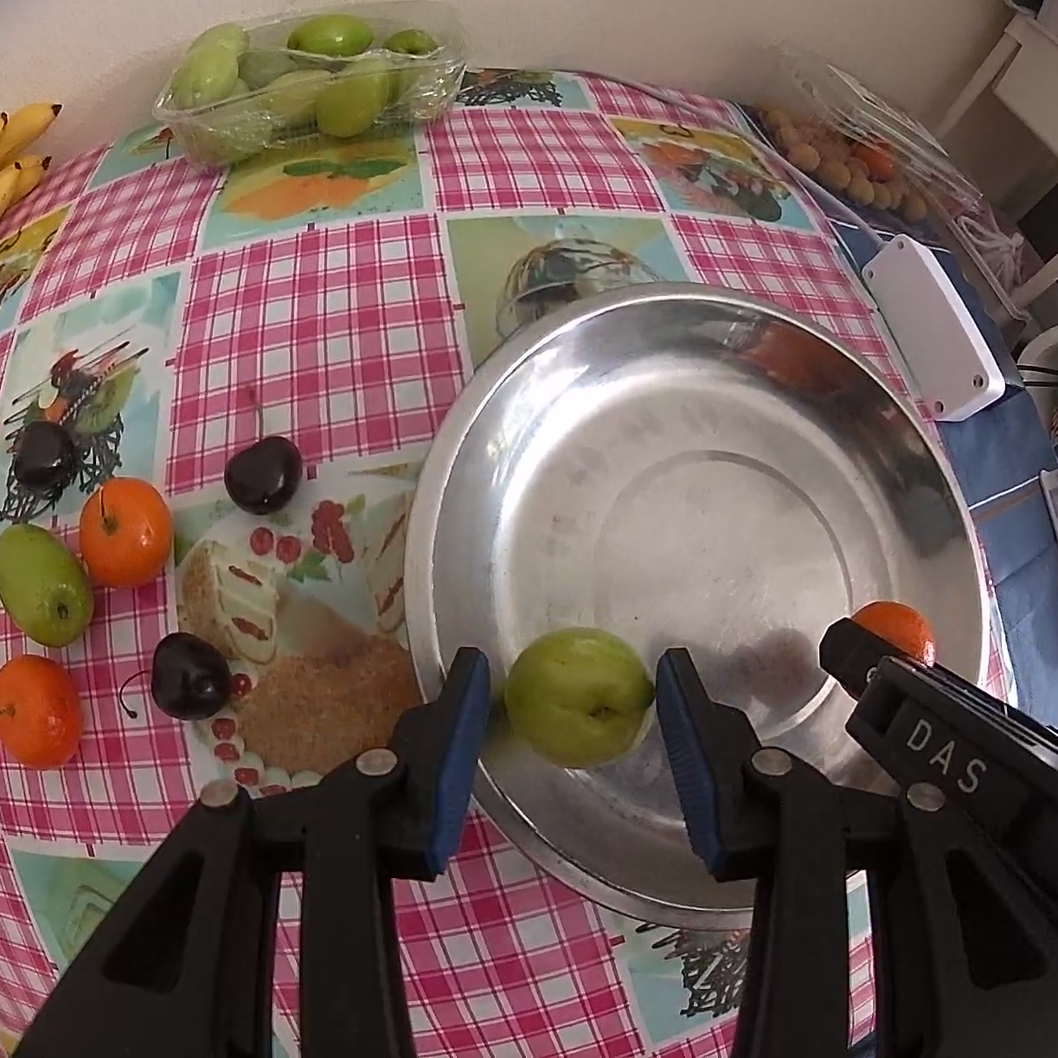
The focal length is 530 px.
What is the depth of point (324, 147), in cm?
22.4
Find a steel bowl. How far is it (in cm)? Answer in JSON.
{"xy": [484, 417], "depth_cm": 15.9}
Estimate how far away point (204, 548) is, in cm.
15.4
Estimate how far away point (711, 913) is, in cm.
12.2
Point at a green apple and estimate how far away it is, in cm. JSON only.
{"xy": [576, 695], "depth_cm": 12.3}
